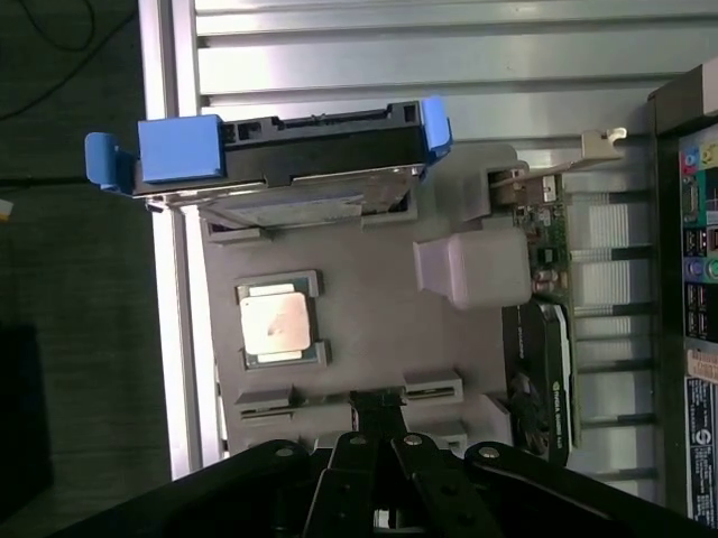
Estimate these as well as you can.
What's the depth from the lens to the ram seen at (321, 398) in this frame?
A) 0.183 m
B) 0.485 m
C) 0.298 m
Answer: C)
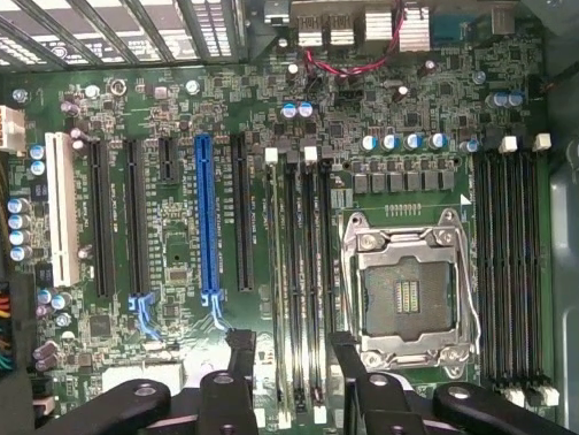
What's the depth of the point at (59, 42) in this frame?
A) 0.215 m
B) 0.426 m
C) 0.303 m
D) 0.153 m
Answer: A)
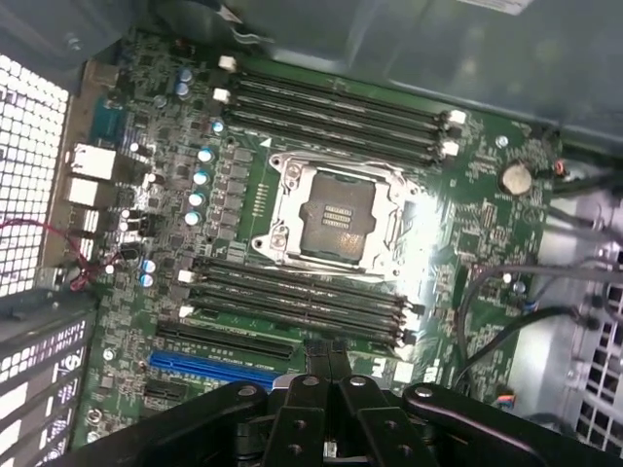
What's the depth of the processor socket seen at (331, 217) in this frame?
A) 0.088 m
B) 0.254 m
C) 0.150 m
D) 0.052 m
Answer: B)
